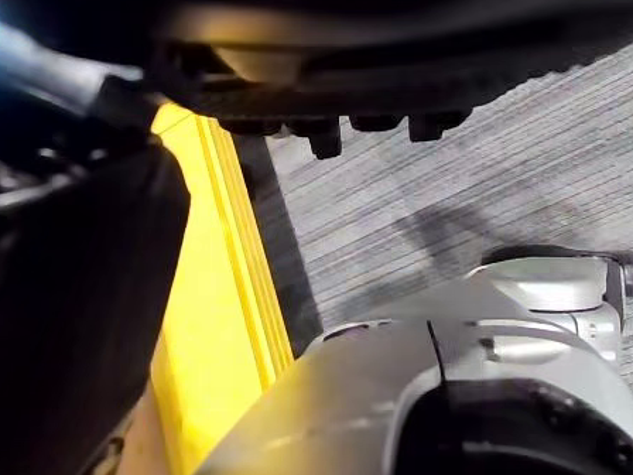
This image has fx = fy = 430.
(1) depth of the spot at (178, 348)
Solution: It's roughly 58.4 cm from the lens.
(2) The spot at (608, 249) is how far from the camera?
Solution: Around 54.2 cm.
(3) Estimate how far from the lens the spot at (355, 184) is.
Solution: Estimated at 68.1 cm.
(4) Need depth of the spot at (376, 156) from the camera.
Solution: It's about 66.9 cm away.
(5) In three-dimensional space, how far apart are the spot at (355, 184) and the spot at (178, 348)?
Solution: About 35.5 cm apart.
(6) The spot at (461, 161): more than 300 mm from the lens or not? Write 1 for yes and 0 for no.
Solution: 1
